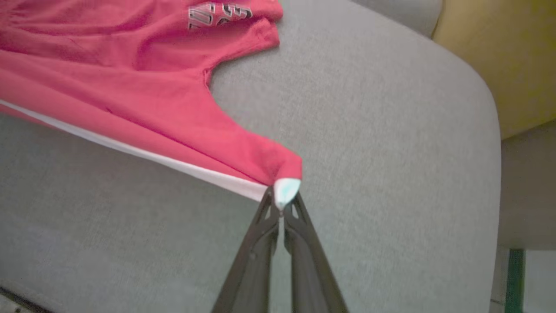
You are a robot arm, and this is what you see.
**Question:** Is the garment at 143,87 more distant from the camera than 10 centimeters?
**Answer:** yes

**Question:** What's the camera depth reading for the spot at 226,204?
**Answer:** roughly 20.6 centimeters

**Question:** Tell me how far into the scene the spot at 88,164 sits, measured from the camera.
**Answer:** roughly 19.3 centimeters

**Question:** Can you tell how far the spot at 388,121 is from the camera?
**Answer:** roughly 27.8 centimeters

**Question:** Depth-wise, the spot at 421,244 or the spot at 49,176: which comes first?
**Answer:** the spot at 49,176

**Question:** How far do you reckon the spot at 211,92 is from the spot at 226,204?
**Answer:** roughly 12.2 centimeters

